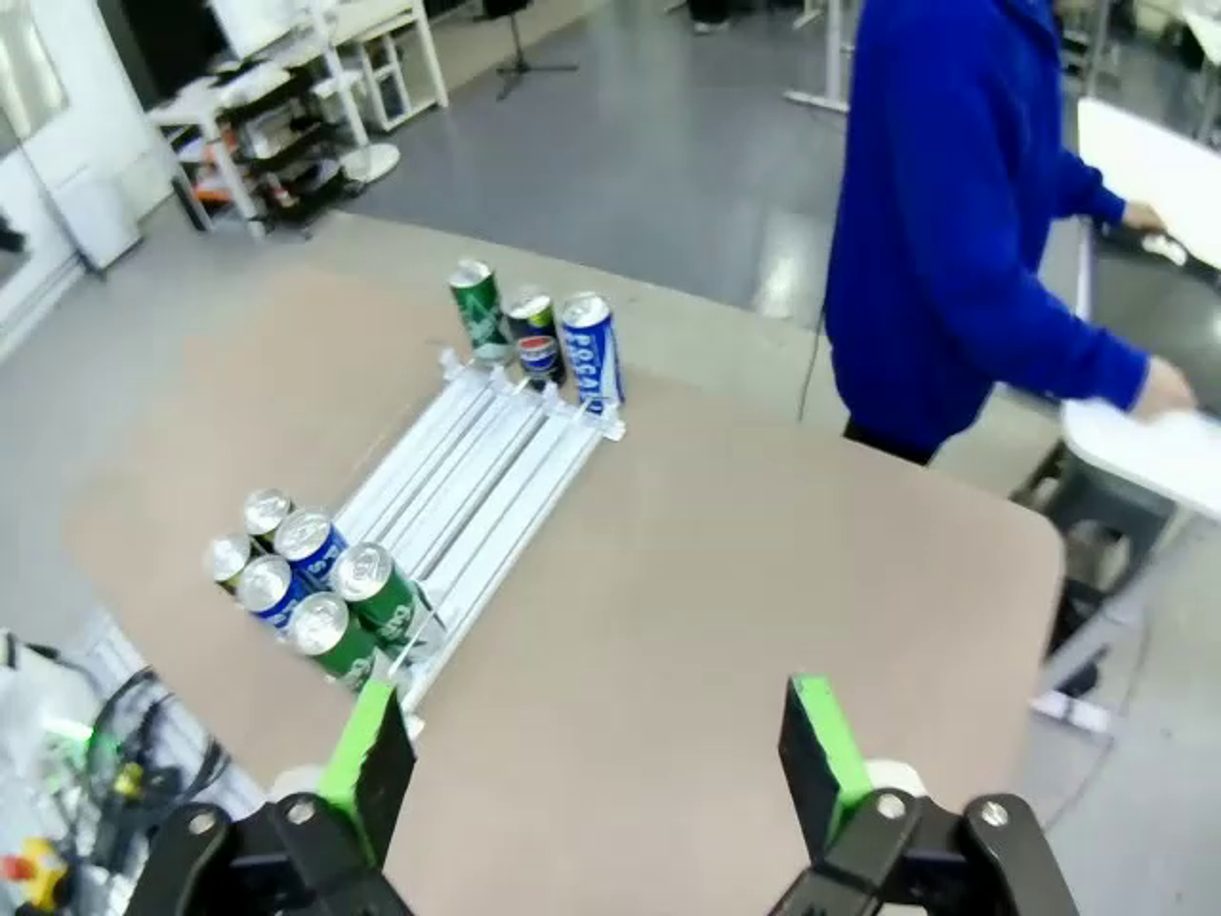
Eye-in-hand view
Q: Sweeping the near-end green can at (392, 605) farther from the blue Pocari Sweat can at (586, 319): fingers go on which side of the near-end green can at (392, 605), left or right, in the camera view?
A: Right
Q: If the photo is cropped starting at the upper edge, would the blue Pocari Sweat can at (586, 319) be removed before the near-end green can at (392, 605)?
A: Yes
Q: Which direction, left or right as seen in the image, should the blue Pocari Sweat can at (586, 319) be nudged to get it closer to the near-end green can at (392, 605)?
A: Left
